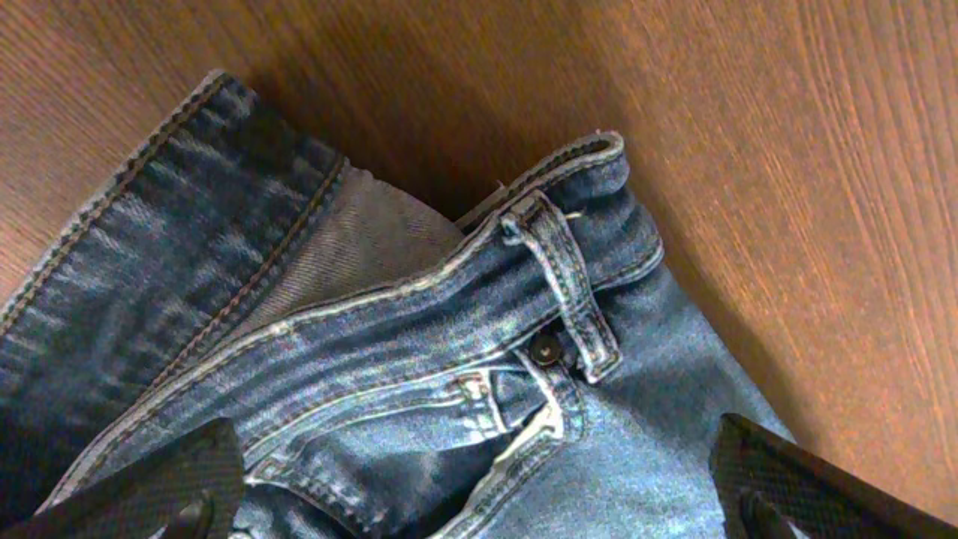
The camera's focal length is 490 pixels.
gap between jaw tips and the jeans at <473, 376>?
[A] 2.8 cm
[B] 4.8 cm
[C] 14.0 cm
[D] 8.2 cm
[B] 4.8 cm
